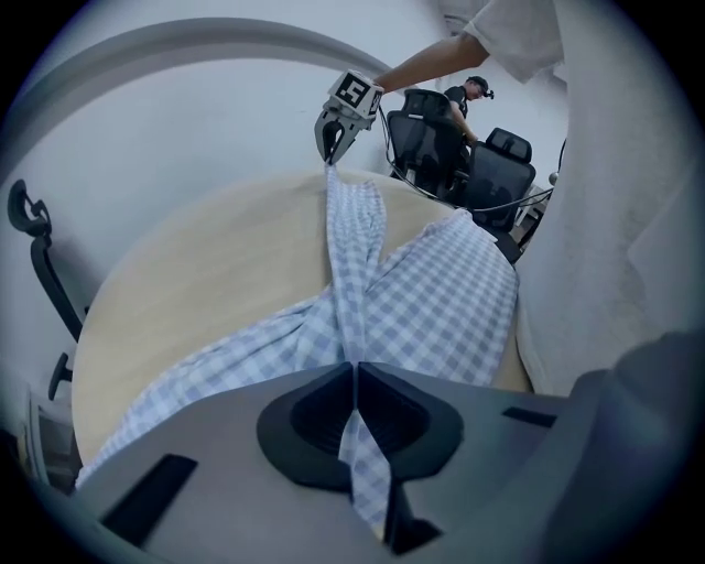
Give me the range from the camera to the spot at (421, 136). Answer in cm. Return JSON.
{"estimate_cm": 80.7}
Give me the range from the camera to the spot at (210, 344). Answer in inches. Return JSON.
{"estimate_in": 5.6}
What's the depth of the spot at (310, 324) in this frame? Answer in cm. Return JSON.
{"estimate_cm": 15.9}
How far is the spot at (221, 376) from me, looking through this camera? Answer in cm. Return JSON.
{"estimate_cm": 11.4}
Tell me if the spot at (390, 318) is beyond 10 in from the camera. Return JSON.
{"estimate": false}
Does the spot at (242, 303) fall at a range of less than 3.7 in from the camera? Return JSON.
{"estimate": false}
